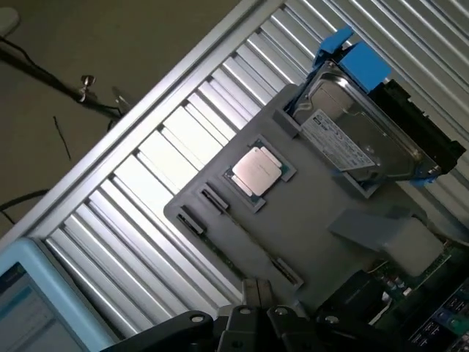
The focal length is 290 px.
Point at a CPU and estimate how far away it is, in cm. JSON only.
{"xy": [254, 171], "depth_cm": 30.7}
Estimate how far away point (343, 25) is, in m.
0.336
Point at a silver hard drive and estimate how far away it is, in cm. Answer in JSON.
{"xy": [359, 140], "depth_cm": 21.3}
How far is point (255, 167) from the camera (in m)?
0.307
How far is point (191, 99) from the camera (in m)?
0.333
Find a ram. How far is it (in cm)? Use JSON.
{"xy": [221, 255], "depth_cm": 31.2}
